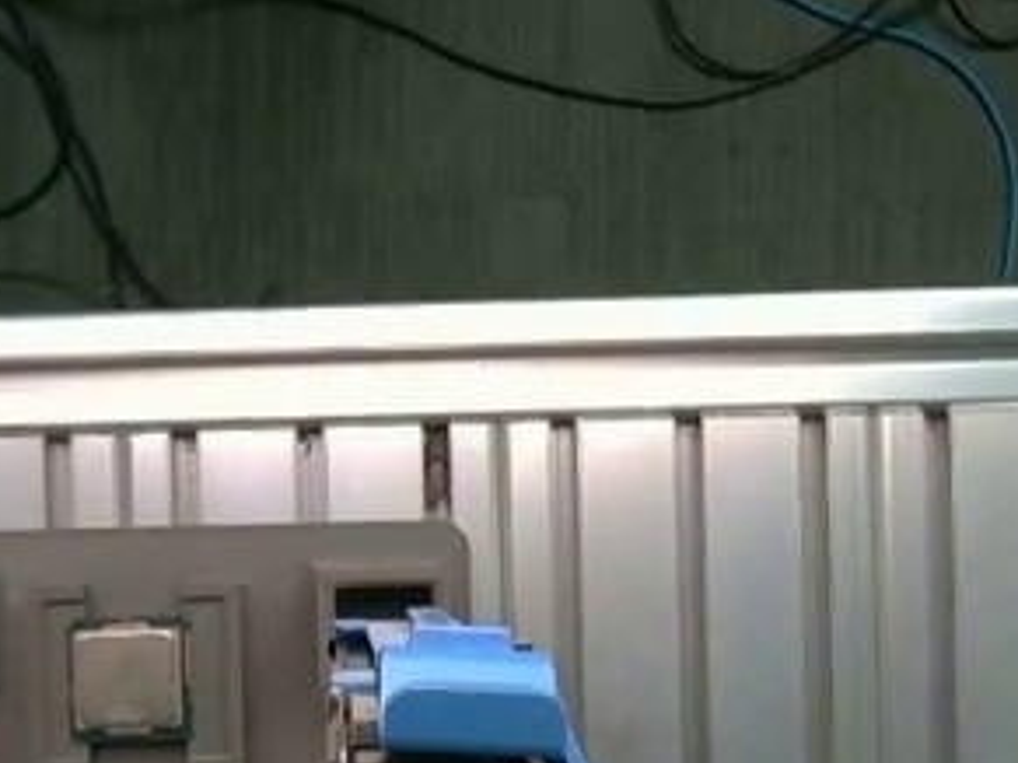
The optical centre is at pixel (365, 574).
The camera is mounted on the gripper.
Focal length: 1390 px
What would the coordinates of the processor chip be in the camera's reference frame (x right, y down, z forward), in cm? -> (-7.2, 3.2, 42.0)
